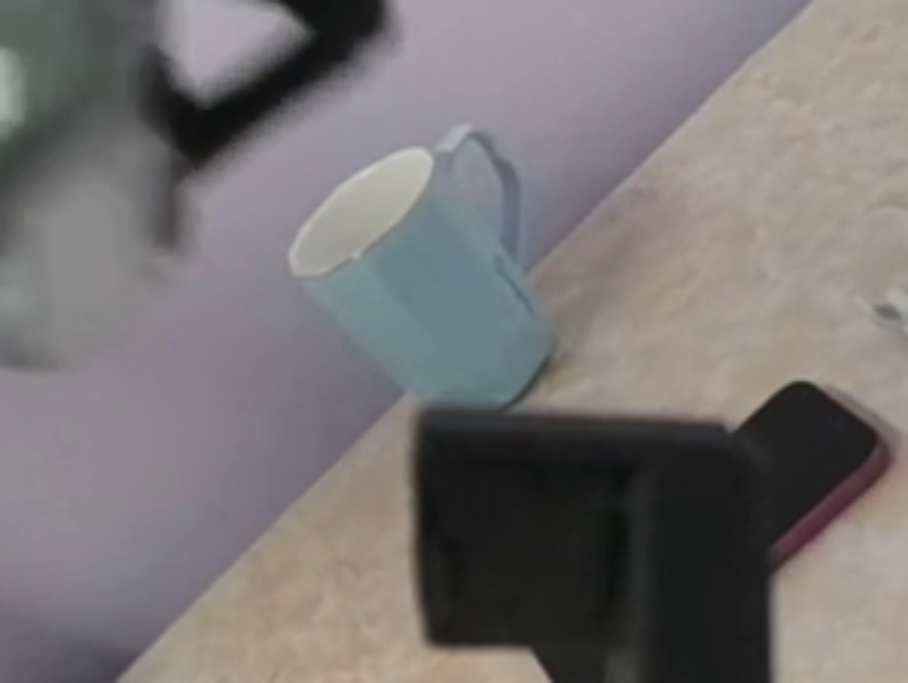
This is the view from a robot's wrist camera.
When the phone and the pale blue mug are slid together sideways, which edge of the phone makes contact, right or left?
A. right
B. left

B.

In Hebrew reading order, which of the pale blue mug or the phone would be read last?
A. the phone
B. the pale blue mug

B.

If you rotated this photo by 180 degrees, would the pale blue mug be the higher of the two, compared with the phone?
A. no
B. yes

A.

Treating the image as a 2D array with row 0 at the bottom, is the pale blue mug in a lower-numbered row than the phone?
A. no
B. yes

A.

